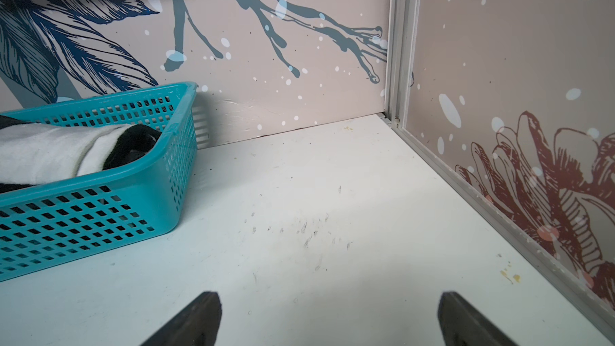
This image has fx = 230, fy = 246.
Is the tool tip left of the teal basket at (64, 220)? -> No
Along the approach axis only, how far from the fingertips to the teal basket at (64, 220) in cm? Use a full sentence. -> Measured along the approach axis, the fingertips are short of the teal basket at (64, 220) by 11.4 centimetres.
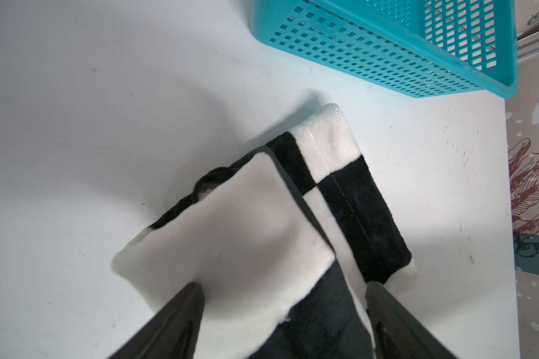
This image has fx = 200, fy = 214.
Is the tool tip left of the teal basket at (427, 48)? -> Yes
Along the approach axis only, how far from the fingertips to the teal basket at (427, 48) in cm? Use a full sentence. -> Measured along the approach axis, the fingertips are short of the teal basket at (427, 48) by 13.5 centimetres.
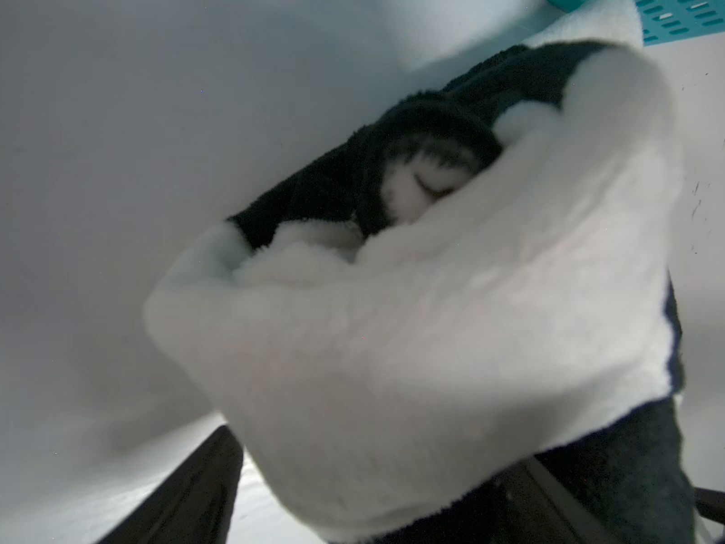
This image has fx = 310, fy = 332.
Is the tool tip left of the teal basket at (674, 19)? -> Yes
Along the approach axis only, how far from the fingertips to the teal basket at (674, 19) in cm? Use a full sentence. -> Measured along the approach axis, the fingertips are short of the teal basket at (674, 19) by 13.7 centimetres.
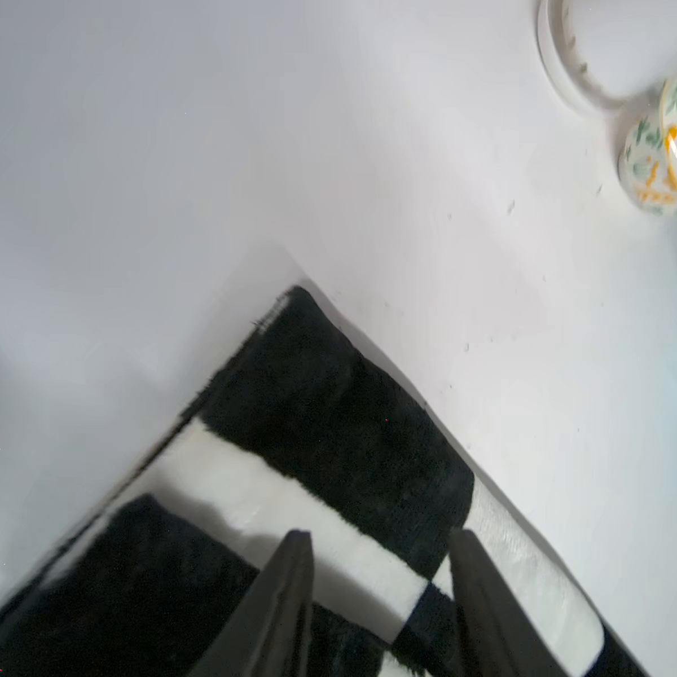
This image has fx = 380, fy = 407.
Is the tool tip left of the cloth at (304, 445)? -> No
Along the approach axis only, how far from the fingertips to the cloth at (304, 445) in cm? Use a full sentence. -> Measured along the approach axis, the fingertips are short of the cloth at (304, 445) by 6.6 centimetres.
